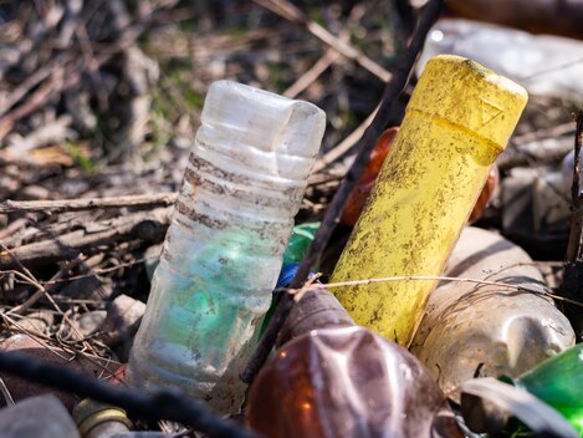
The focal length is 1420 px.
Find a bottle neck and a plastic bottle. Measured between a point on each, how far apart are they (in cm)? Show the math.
Bottle neck: pixel (315, 315), depth: about 73.3 cm
Plastic bottle: pixel (226, 243), depth: about 79.2 cm
Difference across the image: about 6.4 cm
Depth difference = 79.2 - 73.3 = 5.9 cm
Distance = sqrt(difference across the image^2 + depth difference^2) = sqrt(6.4^2 + 5.9^2) = 8.7 cm
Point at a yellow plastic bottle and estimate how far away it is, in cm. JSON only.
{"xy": [425, 192], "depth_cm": 80.9}
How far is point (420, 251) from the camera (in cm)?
80.9
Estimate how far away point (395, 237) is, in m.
0.811
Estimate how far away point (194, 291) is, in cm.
79.6
